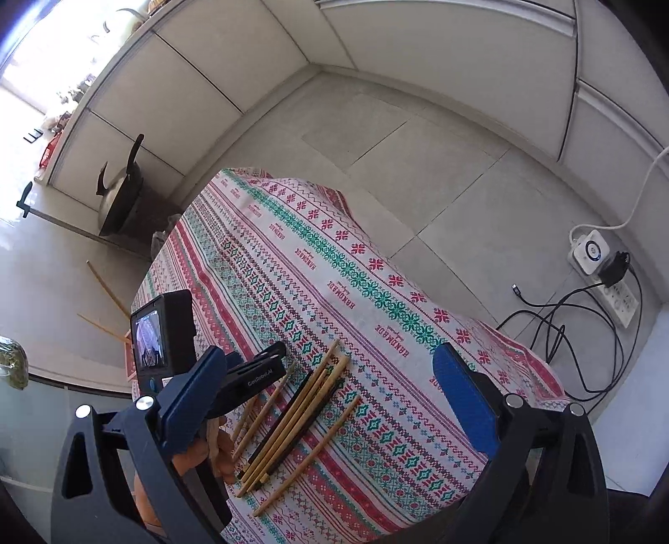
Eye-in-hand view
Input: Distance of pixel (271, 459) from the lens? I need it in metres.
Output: 0.238 m
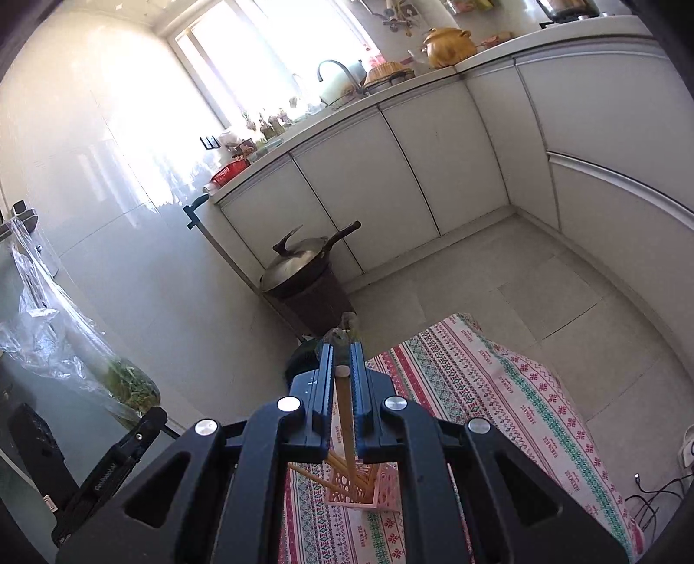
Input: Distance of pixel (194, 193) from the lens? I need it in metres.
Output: 0.941 m
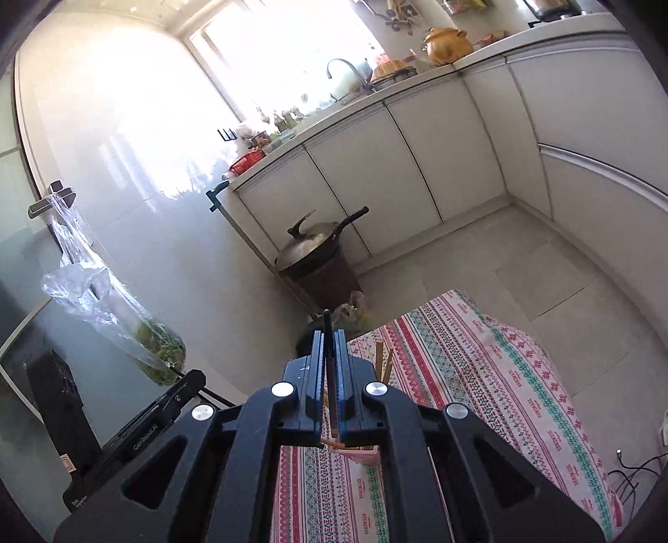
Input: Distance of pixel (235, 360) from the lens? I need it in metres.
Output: 0.745 m
